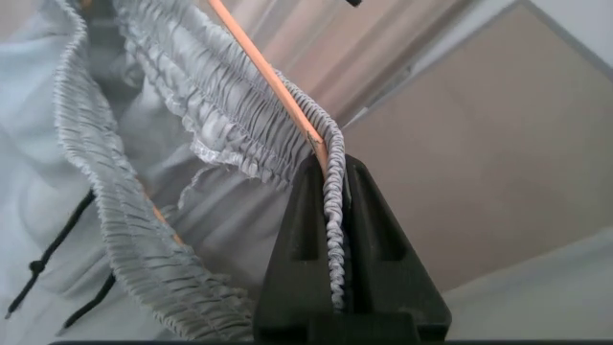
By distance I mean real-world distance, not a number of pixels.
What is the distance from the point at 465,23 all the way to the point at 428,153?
0.545m

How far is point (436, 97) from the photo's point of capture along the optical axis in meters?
1.145

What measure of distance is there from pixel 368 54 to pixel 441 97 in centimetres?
44.0

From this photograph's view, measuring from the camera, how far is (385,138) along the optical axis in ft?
4.051

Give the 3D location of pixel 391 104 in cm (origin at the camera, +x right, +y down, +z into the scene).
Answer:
(36.4, -27.5, 125.8)

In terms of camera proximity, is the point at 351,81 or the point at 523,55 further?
the point at 351,81

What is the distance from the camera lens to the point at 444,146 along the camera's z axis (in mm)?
1120

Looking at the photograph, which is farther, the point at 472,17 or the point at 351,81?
the point at 351,81

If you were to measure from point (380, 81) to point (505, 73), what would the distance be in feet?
1.867

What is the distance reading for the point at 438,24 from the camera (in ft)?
4.172

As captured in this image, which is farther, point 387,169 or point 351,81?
point 351,81

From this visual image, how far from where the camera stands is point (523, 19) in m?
1.027

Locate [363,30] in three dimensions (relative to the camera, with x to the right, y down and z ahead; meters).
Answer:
(0.263, -0.609, 1.317)

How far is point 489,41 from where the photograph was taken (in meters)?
1.084

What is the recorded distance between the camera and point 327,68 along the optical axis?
1.461m

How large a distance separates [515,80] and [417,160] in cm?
41.1

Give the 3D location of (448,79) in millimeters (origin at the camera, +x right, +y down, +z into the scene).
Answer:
(548, -348, 1143)

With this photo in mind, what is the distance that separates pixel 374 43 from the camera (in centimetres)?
137.8

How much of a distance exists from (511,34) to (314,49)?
0.732 metres

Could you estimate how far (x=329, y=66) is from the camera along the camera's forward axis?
4.774 feet

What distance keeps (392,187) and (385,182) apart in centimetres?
3.1
